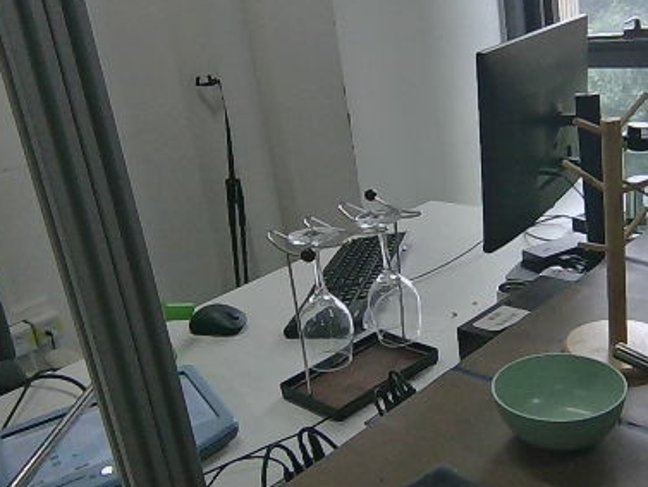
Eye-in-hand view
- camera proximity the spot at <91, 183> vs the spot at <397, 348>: The spot at <91, 183>
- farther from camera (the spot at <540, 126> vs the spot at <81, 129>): The spot at <540, 126>
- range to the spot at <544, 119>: 113.7 centimetres
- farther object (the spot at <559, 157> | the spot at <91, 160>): The spot at <559, 157>
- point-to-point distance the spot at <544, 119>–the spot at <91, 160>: 75.3 centimetres
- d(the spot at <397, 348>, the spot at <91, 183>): 58.3 centimetres
